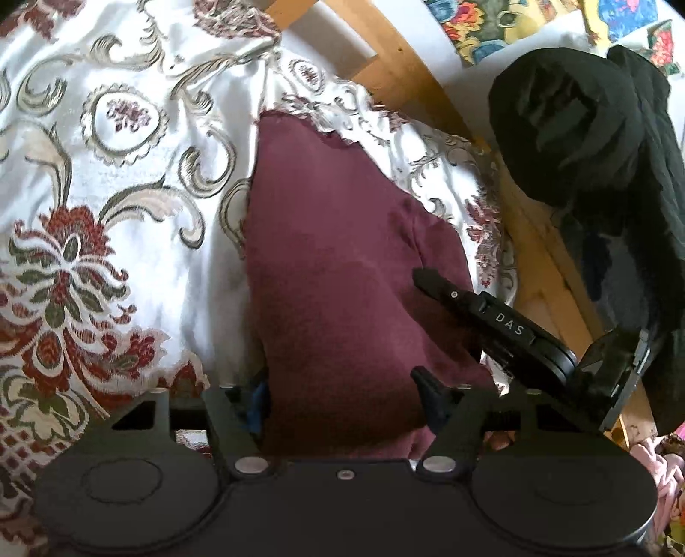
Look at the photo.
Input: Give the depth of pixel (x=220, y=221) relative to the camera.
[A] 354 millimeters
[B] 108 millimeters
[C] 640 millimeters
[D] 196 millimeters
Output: [D] 196 millimeters
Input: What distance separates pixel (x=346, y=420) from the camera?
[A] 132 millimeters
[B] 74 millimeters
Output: [A] 132 millimeters
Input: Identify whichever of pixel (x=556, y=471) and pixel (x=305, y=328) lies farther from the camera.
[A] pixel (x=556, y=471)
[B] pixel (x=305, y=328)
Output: [B] pixel (x=305, y=328)
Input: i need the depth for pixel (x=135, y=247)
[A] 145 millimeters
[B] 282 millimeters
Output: [A] 145 millimeters
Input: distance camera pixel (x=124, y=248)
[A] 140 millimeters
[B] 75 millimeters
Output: [A] 140 millimeters
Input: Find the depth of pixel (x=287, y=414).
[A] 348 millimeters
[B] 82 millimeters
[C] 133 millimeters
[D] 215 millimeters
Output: [C] 133 millimeters
